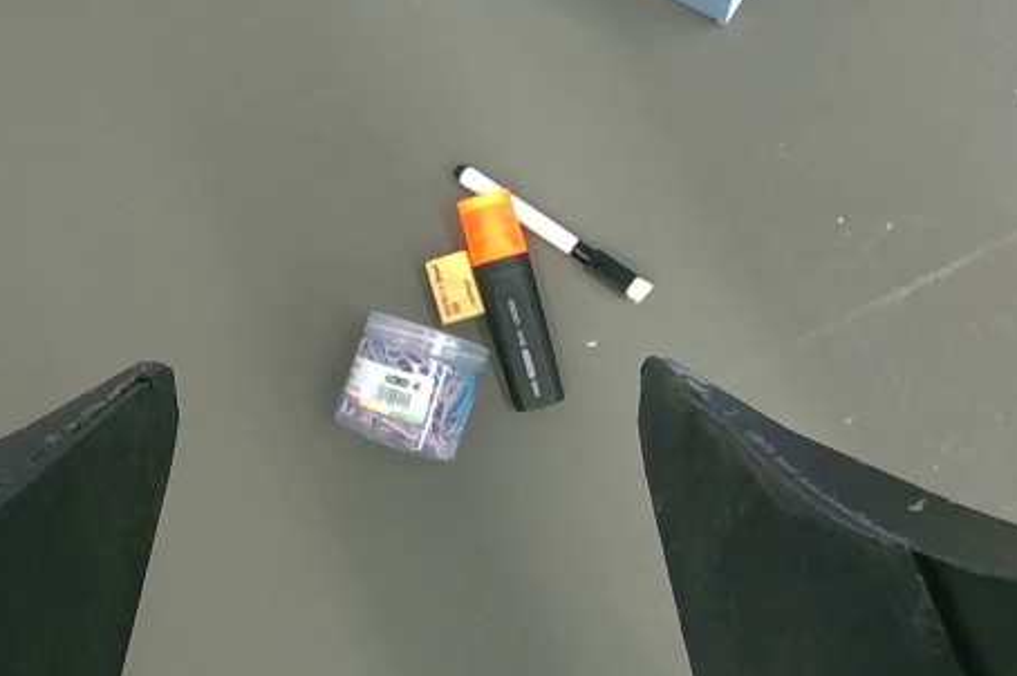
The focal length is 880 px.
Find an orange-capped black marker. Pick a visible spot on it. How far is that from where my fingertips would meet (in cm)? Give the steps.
Where the fingertips would meet: at (402, 383), depth ≈ 14.9 cm
Orange-capped black marker: at (498, 245), depth ≈ 41.8 cm
Forward = object depth - fingertip depth = 41.8 - 14.9 = 26.9 cm
Right of the fingertips ≈ 4.7 cm
Down from the fingertips ≈ -3.1 cm
Distance = sqrt(forward^2 + right^2 + down^2) = sqrt(26.9^2 + 4.7^2 + (-3.1)^2) = 27.5 cm
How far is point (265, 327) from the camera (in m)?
0.455
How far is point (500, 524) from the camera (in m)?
0.417
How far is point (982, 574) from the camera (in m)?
0.060
